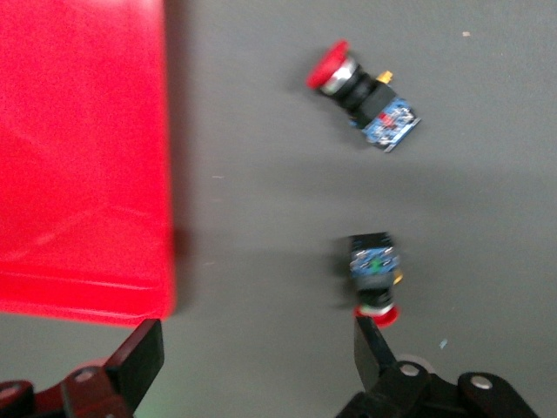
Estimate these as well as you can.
[request] Give the depth of pixel (233, 368) relative to the camera. In inches, please. Digits only.
[reply] 14.5
[request] How far is pixel (46, 333) beyond pixel (104, 33) as seen from the camera, in inches? Digits only.
[reply] 4.6
[request] Find the depth of pixel (236, 184). In inches, please. Digits only.
[reply] 11.4
[request] In this image, which is closer: pixel (224, 95) or pixel (153, 245)?
[reply] pixel (224, 95)
[request] Please give distance of pixel (236, 184) from pixel (162, 129). In inches, please. Digits only.
[reply] 2.9
[request] Please report the distance between the lens and pixel (162, 129). In inches, please. Digits only.
[reply] 10.7
[request] How far does pixel (153, 245) sit from pixel (46, 333), in inches? Digits only.
[reply] 7.1
